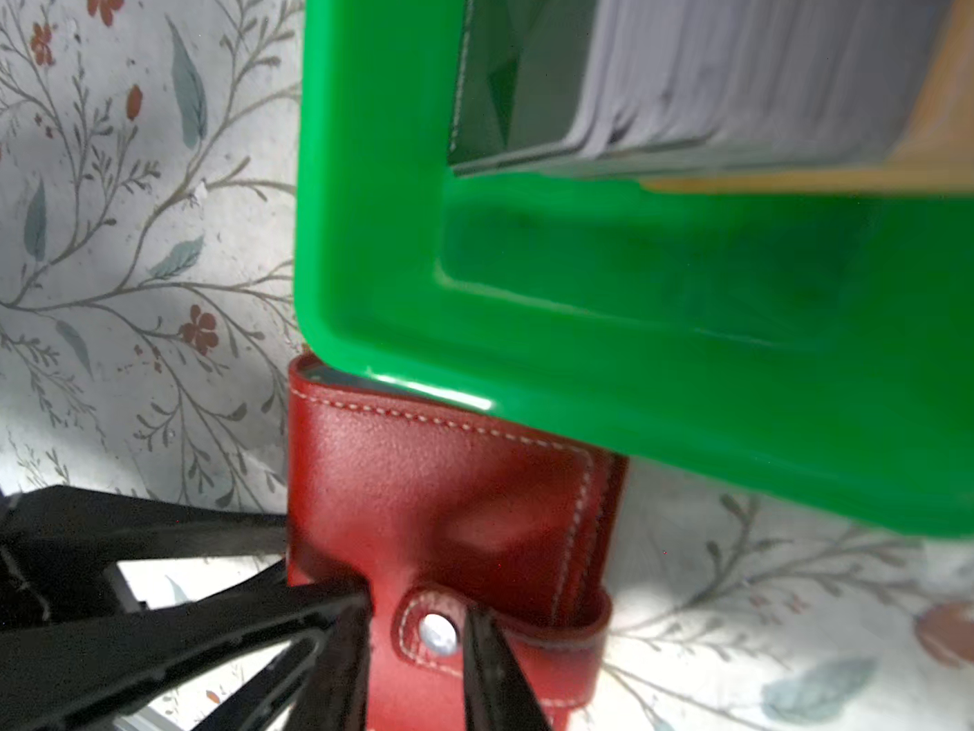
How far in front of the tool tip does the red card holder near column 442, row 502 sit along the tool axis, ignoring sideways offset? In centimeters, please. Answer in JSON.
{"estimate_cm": 1.6}
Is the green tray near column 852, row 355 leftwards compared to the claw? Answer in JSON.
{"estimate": false}
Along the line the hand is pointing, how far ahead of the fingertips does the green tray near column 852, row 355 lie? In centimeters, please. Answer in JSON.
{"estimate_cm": 0.9}
